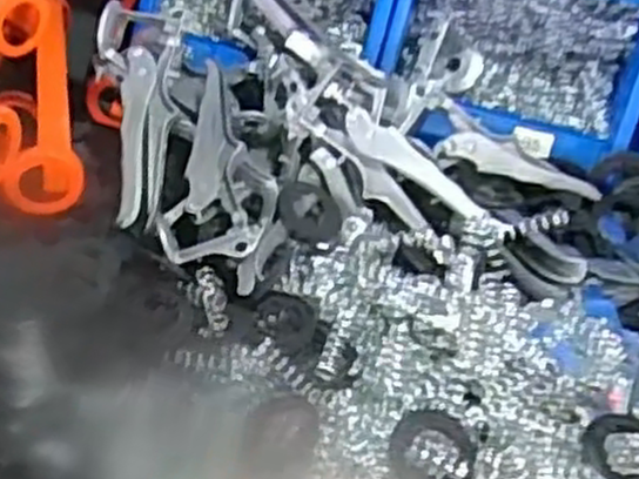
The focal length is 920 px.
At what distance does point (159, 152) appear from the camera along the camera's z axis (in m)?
0.651

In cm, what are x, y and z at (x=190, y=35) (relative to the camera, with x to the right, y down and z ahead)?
(-10.3, -15.9, 72.7)

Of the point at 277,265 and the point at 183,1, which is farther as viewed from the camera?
the point at 183,1

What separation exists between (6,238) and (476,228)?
1.045ft

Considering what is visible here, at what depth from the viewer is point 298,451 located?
0.516m

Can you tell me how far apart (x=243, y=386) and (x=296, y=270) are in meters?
0.091

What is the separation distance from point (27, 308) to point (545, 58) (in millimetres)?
477

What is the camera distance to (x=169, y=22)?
2.247ft

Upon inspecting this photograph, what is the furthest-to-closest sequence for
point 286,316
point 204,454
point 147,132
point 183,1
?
point 183,1 > point 147,132 > point 286,316 > point 204,454

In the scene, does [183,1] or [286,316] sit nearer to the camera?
[286,316]

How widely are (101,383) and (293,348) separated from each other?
120mm

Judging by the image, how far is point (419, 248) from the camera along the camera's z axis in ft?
2.065

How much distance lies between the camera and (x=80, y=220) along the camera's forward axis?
64.1cm

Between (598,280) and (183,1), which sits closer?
(598,280)

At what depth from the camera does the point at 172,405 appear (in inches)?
20.61

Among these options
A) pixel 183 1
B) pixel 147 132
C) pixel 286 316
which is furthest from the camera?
pixel 183 1

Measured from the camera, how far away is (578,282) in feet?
2.037

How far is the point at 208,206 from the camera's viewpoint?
2.014 feet

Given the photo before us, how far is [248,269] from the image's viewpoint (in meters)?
0.588

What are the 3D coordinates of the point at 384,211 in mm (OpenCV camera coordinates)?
(42, -18, 650)

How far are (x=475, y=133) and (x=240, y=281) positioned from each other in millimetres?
221

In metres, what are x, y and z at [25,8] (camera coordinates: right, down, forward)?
(-0.231, -0.181, 0.707)

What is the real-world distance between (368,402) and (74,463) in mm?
167
